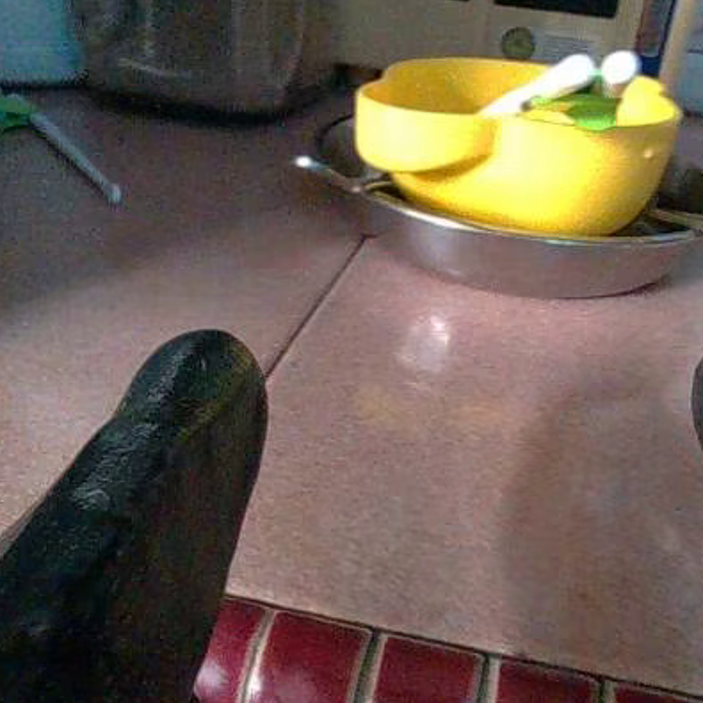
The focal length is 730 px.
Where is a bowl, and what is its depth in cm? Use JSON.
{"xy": [502, 171], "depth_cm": 22.3}
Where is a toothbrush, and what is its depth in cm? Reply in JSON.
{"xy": [573, 73], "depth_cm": 27.7}
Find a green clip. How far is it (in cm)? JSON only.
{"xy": [8, 113], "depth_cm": 32.9}
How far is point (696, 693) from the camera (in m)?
0.13
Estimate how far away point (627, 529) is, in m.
0.16
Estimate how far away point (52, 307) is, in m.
0.21
